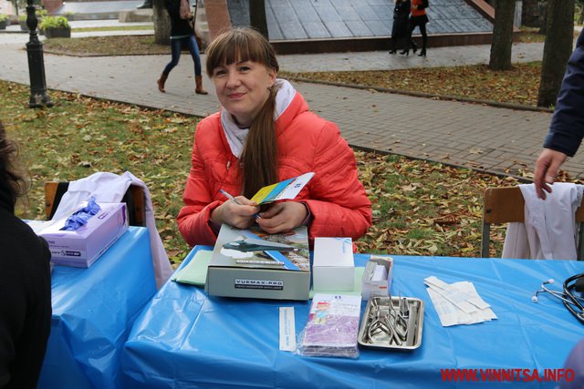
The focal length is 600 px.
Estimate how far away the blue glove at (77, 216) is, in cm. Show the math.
Edges: (59, 230), (95, 199)
Real size ≈ 16.7 cm
Size in pixels = √((95 - 59)² + (230 - 199)²) = 48 px
Depth = focal length · real size / size in pixels = 600 · 16.7 / 48 = 208.8 cm
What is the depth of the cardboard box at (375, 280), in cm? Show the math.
Edges: (372, 255), (367, 300)
Real size ≈ 14.4 cm
Size in pixels = √((372 - 367)² + (300 - 255)²) = 45 px
Depth = focal length · real size / size in pixels = 600 · 14.4 / 45 = 192.0 cm
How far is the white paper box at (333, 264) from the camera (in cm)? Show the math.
Edges: (333, 237), (333, 291)
Real size ≈ 17.4 cm
Size in pixels = 291 - 237 = 54 px
Depth = focal length · real size / size in pixels = 600 · 17.4 / 54 = 193.3 cm
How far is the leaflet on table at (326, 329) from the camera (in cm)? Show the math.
Edges: (330, 293), (330, 356)
Real size ≈ 17.8 cm
Size in pixels = 356 - 293 = 63 px
Depth = focal length · real size / size in pixels = 600 · 17.8 / 63 = 169.5 cm
